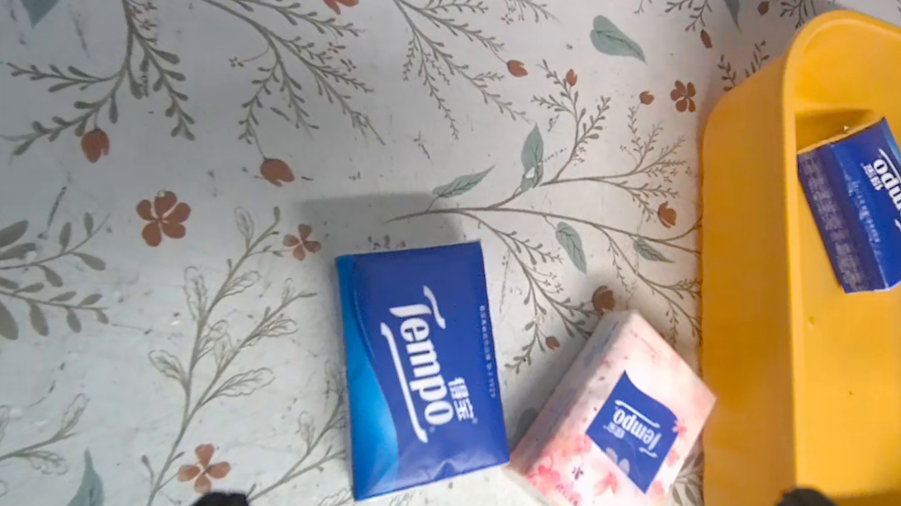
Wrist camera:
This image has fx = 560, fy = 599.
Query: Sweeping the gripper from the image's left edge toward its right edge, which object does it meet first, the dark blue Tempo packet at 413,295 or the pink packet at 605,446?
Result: the dark blue Tempo packet
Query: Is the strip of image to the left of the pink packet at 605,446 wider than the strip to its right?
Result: yes
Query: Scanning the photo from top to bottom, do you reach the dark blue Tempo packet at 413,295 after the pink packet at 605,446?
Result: no
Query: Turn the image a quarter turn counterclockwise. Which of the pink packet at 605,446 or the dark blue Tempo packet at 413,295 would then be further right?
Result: the pink packet
